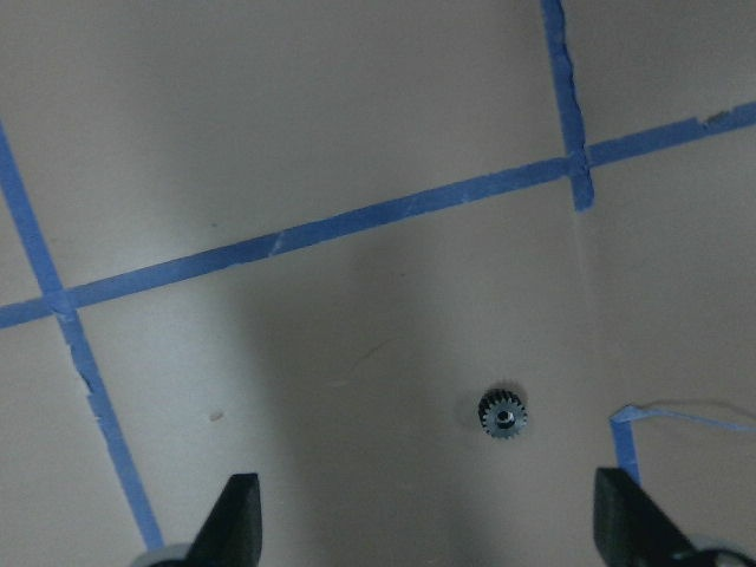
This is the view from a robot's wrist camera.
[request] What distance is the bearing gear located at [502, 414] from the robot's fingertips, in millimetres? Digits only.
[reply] 113
